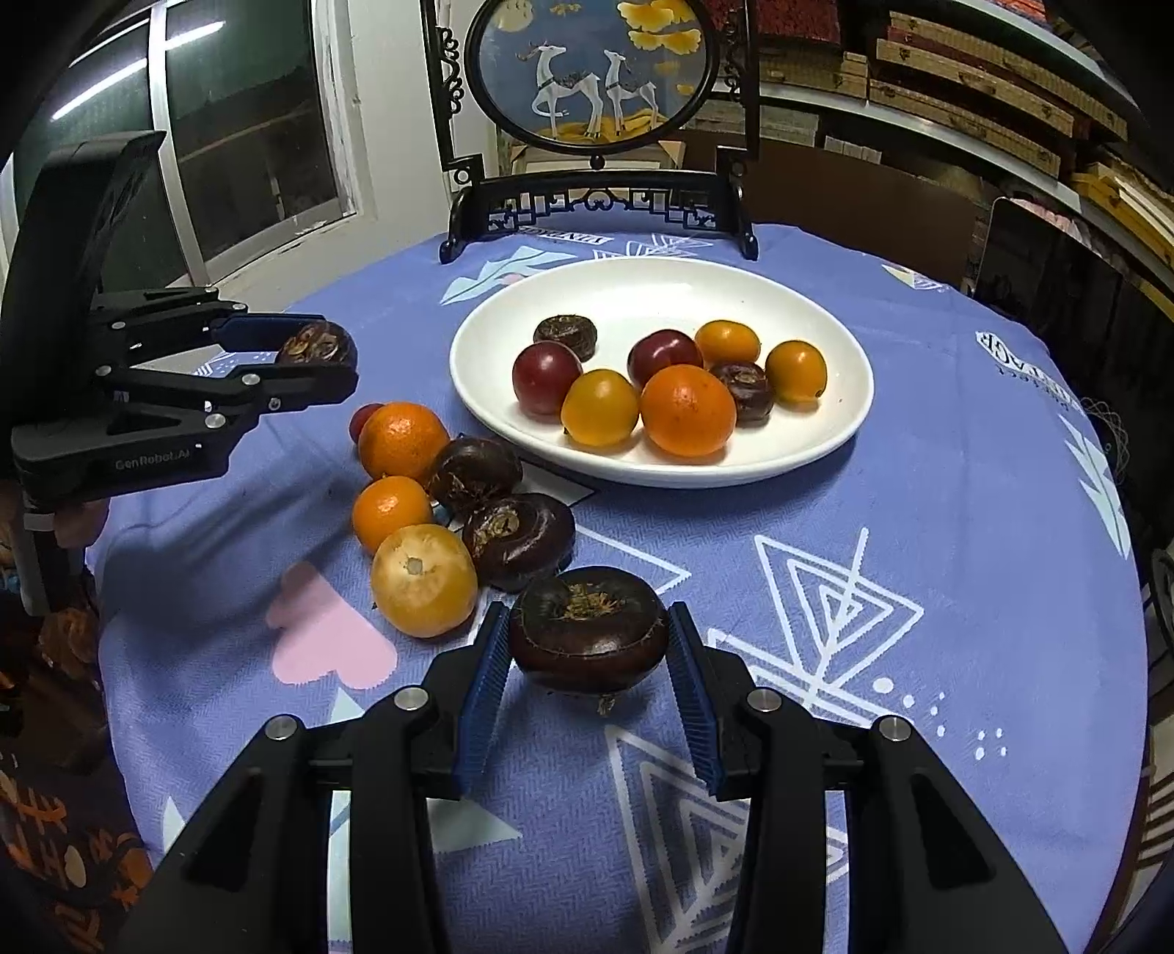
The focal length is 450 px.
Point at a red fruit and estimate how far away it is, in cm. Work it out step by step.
Pixel: (548, 369)
Edge pixels: (523, 410), (561, 344)
Apparent size = √((561 − 523)² + (410 − 344)²) = 76 px
Actual size ≈ 3.9 cm
Depth = focal length × actual size / apparent size = 450 × 3.9 / 76 = 23.1 cm
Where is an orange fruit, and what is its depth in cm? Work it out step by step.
Pixel: (687, 409)
Edge pixels: (646, 385), (728, 439)
Apparent size = √((728 − 646)² + (439 − 385)²) = 98 px
Actual size ≈ 4.4 cm
Depth = focal length × actual size / apparent size = 450 × 4.4 / 98 = 20.2 cm
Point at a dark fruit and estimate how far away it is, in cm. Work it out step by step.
Pixel: (588, 627)
Edge pixels: (509, 630), (667, 630)
Apparent size = 667 − 509 = 158 px
Actual size ≈ 3.9 cm
Depth = focal length × actual size / apparent size = 450 × 3.9 / 158 = 11.1 cm
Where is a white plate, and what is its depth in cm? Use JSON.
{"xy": [629, 299], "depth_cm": 33.3}
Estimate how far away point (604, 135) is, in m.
0.421
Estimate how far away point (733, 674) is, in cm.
8.4
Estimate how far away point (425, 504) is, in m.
0.184
